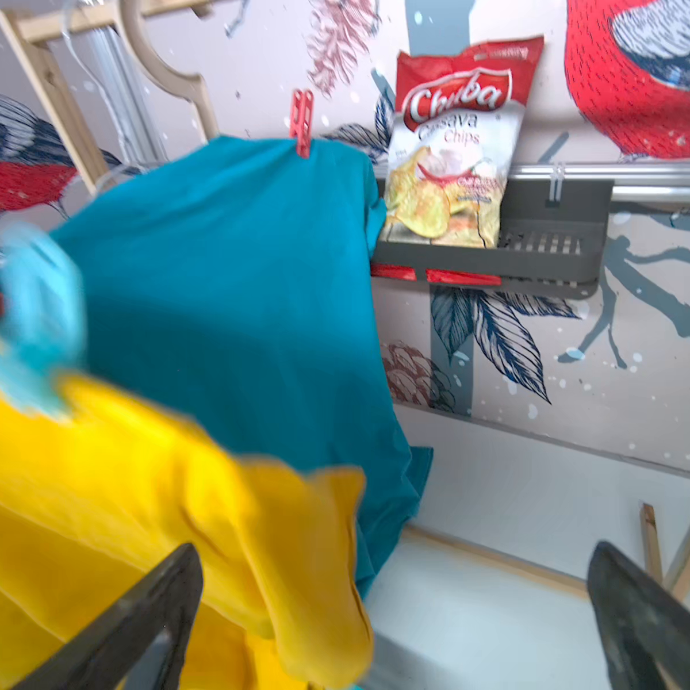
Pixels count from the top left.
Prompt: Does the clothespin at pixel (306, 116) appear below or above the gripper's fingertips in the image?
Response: above

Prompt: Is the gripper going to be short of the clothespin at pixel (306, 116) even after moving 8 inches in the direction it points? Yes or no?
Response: yes

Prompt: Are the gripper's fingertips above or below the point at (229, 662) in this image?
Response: above

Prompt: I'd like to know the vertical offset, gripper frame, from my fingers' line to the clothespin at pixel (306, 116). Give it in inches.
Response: up 4.0 inches

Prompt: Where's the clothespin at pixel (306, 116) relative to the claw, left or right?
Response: left

